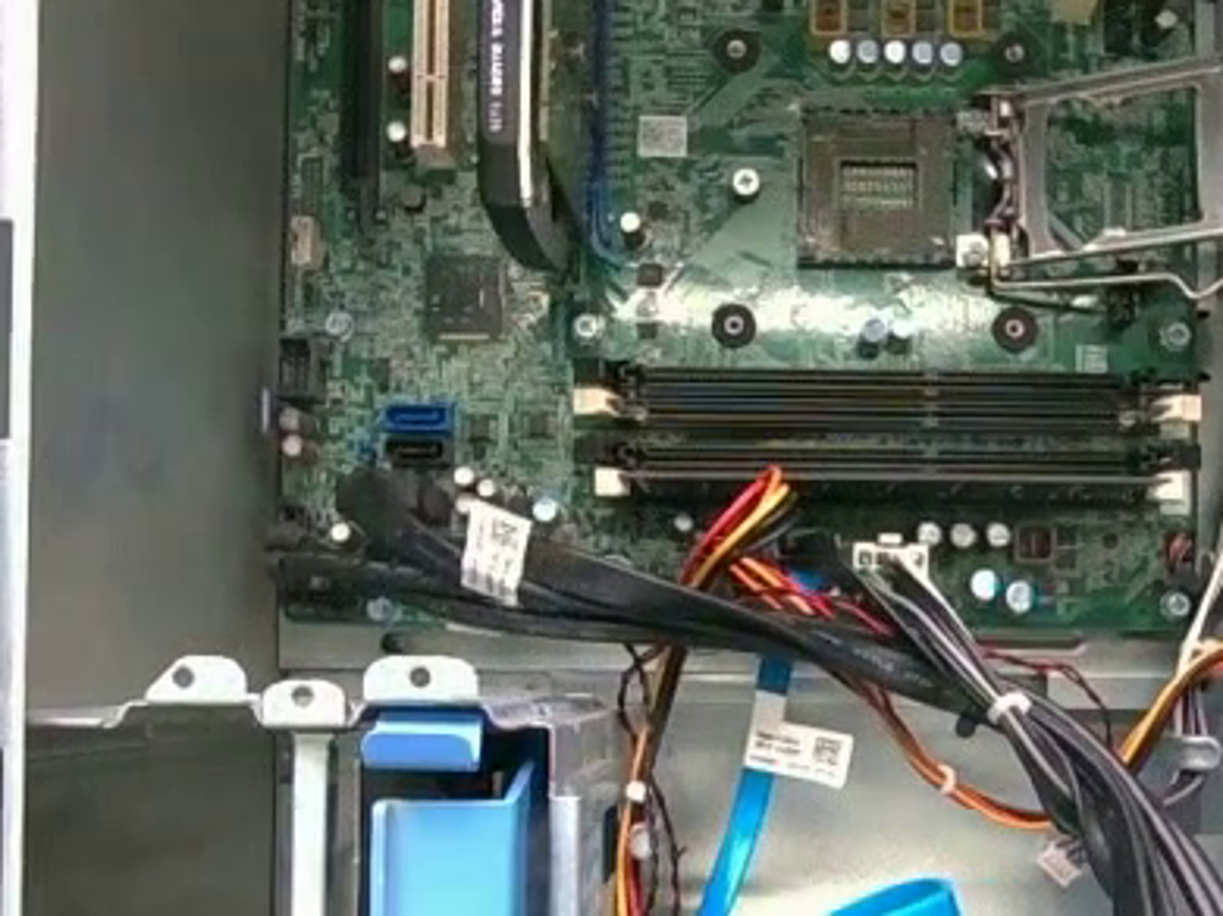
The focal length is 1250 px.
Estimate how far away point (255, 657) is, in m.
0.32
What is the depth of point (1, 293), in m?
0.18
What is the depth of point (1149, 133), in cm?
33.3
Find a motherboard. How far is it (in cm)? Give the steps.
Location: (672, 180)
Endpoints: (285, 249), (1198, 259)
Span in pixels = √((1198 − 285)² + (259 − 249)²) = 913 px
Physical span ≈ 23.8 cm
Distance = focal length × physical span / span in pixels = 1250 × 23.8 / 913 = 32.6 cm
